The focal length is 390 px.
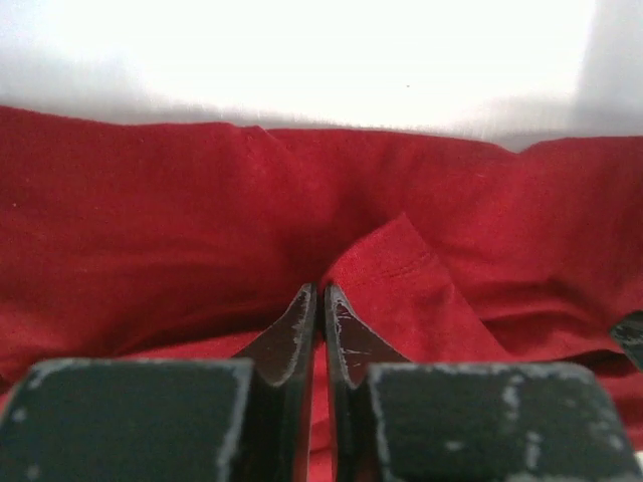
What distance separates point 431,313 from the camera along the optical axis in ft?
0.552

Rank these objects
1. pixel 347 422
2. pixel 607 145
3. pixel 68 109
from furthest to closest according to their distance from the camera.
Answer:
pixel 607 145 > pixel 68 109 > pixel 347 422

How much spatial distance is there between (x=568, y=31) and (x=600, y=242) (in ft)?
0.357

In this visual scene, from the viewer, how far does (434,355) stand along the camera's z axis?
6.74 inches

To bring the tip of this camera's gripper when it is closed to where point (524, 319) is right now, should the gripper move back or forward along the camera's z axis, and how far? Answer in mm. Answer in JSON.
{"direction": "forward", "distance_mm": 47}

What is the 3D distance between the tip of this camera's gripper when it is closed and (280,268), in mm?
16

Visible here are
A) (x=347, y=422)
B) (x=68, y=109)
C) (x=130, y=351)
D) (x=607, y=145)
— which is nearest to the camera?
(x=347, y=422)

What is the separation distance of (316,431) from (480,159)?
0.473 feet

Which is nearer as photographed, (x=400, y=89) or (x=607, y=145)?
(x=400, y=89)

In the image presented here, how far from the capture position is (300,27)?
0.134 meters

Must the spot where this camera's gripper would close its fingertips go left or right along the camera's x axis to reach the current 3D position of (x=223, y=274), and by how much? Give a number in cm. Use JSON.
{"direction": "left", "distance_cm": 3.5}

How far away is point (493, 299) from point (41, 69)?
7.96 inches

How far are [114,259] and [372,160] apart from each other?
4.07 inches

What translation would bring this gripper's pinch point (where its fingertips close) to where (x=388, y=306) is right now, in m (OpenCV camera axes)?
(0.031, 0.011, 0.014)

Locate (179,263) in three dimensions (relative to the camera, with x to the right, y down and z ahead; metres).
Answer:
(-0.053, 0.010, 0.145)

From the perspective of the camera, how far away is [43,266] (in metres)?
0.135

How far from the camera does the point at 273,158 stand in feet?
0.457

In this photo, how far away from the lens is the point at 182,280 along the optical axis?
0.482ft

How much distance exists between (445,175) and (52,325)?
0.161m

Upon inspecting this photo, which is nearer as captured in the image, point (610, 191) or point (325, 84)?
point (325, 84)

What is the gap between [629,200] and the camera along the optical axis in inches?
7.82

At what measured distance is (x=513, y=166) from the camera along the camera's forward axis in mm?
164

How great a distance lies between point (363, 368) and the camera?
2.79 inches

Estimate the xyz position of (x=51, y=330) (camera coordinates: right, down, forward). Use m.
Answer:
(-0.098, 0.034, 0.141)

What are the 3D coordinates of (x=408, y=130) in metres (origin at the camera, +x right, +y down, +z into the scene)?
(0.036, -0.044, 0.158)

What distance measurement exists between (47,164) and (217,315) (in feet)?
0.255

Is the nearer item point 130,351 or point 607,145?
point 130,351
